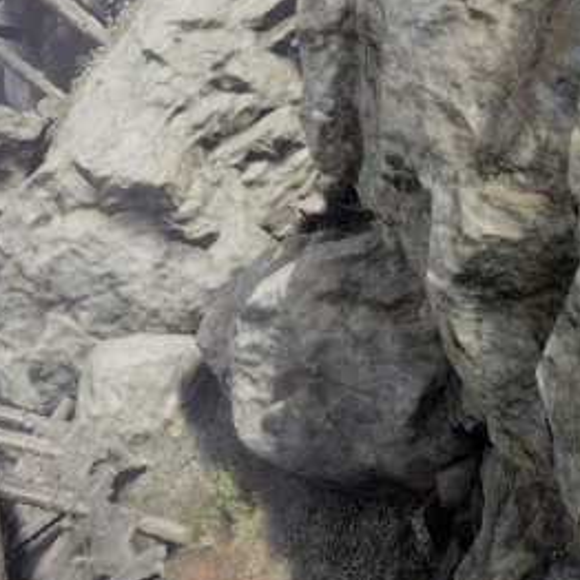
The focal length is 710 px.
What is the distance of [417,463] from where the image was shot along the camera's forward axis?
969 centimetres

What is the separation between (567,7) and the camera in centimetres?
290

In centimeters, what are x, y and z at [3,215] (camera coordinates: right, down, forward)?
(-696, -170, 1969)

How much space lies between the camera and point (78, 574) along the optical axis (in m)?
13.3

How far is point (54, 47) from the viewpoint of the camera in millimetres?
23382

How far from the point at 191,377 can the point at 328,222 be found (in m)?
5.16

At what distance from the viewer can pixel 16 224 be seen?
19559mm

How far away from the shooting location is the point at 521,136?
3.10 m

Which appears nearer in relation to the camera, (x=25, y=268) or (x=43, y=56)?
(x=25, y=268)

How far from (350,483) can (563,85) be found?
955 centimetres

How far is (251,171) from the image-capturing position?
58.5ft

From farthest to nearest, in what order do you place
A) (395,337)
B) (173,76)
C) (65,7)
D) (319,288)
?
(65,7), (173,76), (319,288), (395,337)

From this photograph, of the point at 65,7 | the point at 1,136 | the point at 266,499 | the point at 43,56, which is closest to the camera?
the point at 266,499

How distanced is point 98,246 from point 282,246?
26.3 ft

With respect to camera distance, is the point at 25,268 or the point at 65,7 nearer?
the point at 25,268

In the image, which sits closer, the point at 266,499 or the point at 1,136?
the point at 266,499

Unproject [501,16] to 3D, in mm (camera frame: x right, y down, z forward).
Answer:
(1000, -1250, 3307)

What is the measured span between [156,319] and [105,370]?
175cm

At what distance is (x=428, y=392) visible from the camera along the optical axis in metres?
9.31

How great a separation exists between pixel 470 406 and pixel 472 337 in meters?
5.40

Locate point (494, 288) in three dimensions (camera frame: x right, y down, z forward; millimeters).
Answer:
(1008, 2, 3346)

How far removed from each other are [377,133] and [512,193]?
7.56 feet

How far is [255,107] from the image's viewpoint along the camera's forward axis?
690 inches
